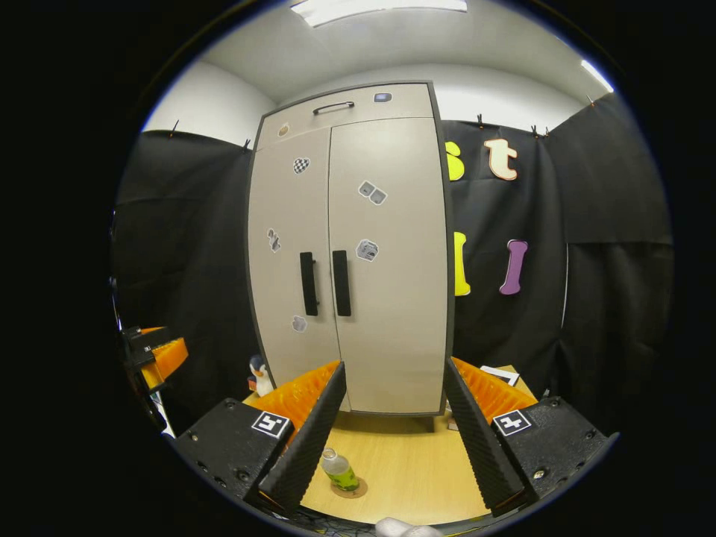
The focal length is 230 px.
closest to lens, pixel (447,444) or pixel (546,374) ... Pixel (447,444)
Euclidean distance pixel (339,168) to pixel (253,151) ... 33.0 cm
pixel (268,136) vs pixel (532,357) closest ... Pixel (268,136)
